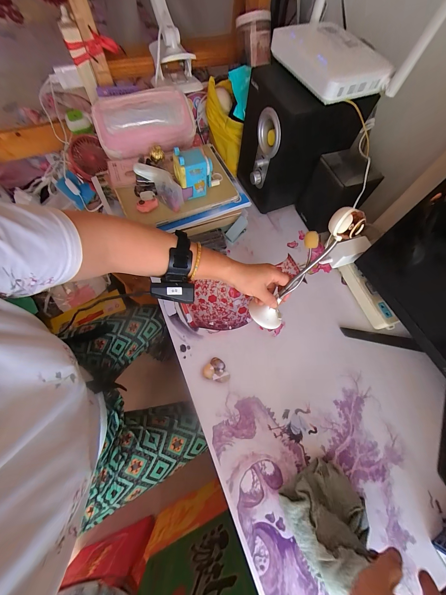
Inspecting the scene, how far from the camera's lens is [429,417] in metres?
0.40

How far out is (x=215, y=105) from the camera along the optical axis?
505 millimetres

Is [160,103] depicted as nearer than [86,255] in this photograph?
No

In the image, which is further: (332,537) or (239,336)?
(239,336)

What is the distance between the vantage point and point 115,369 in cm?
62.7

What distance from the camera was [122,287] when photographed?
38.81 inches

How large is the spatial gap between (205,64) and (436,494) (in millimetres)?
1068

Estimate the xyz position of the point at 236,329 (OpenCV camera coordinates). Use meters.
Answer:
(0.027, 0.066, 0.453)

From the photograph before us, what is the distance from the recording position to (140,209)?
443 millimetres

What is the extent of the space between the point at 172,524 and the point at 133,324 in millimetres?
696

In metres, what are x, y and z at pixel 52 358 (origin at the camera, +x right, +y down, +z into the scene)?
(-0.196, 0.070, 0.255)

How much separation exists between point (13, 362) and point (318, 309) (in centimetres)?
48.7

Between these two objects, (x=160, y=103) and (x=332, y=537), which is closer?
(x=332, y=537)

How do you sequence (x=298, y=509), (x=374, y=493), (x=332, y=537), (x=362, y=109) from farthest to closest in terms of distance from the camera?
(x=362, y=109)
(x=374, y=493)
(x=298, y=509)
(x=332, y=537)

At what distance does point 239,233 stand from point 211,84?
1.186 feet

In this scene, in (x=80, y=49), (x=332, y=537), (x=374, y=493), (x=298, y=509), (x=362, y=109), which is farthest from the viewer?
(x=80, y=49)

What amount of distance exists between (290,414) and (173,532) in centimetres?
66.1

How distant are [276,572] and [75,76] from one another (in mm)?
1041

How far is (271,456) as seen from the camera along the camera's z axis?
1.226 feet

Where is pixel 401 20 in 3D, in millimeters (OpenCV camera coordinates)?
(548, -853, 681)

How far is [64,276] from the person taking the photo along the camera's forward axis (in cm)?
26.3

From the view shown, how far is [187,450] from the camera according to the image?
529 mm

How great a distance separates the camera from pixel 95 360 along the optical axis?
569 millimetres
